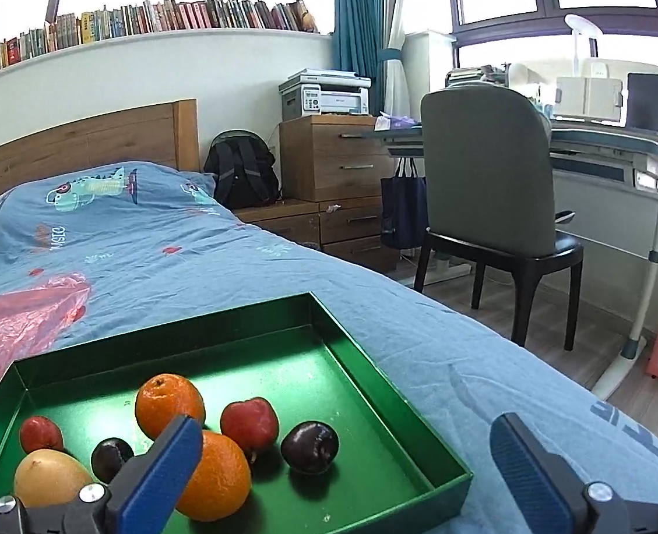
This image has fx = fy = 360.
Q: closer one? the surface at (327,181) / the dark plum at (309,448)
A: The dark plum at (309,448)
Q: closer one? the surface at (329,119) / the surface at (294,348)
A: The surface at (294,348)
Q: closer one? the surface at (225,480) / the surface at (69,211)
A: The surface at (225,480)
Q: closer one? the surface at (472,277) / the surface at (115,316)
A: The surface at (115,316)
